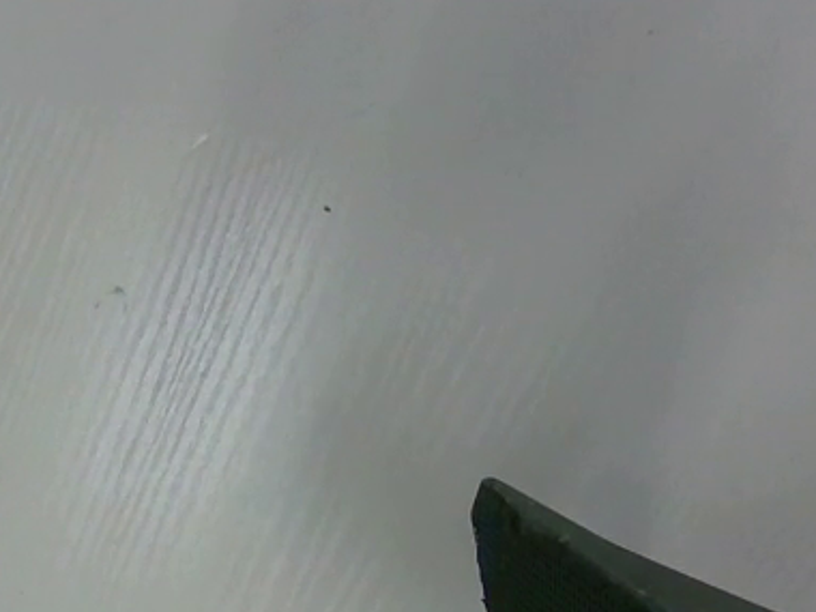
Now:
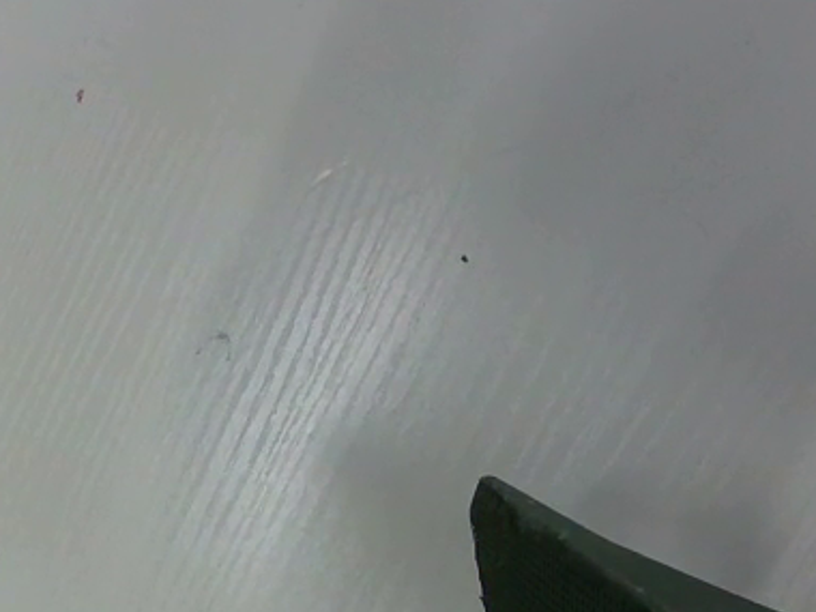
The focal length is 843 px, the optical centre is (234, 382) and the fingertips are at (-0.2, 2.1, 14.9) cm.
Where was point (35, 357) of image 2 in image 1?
out of view
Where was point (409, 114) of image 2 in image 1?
[271, 85]
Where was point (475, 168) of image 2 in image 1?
[331, 130]
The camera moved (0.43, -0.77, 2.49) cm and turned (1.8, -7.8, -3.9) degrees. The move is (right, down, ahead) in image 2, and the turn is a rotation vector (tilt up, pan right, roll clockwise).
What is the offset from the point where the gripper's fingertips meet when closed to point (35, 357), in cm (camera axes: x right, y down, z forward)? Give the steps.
In image 1: out of view, so can't triangulate
Depth by eye ≈ 24.7 cm
Right of the camera = (x - centre x) * depth / focal length = (35 - 234) * 24.7 / 843 = -5.8 cm
Down from the camera = (y - centre y) * depth / focal length = (357 - 382) * 24.7 / 843 = -0.7 cm
Offset = (right, down, depth) - fingertips = (-5.8, -0.7, 24.7) - (-0.2, 2.1, 14.9) = (-5.6, -2.8, 9.8) cm
Between the fingers? no
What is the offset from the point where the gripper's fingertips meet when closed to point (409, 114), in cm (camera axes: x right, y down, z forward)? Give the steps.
In image 1: (271, 85)
Lens distortion: small
Without the rotation = (271, 85) rotated by (-1.8, 7.8, 3.9) degrees = (406, 117)
Parallax in x = 406 - 409 = -3 px, too small to triangulate
Depth by eye ≈ 19.8 cm
Right of the camera = (x - centre x) * depth / focal length = (409 - 234) * 19.8 / 843 = 4.1 cm
Down from the camera = (y - centre y) * depth / focal length = (114 - 382) * 19.8 / 843 = -6.3 cm
Offset = (right, down, depth) - fingertips = (4.1, -6.3, 19.8) - (-0.2, 2.1, 14.9) = (4.3, -8.4, 4.9) cm
Between the fingers? no
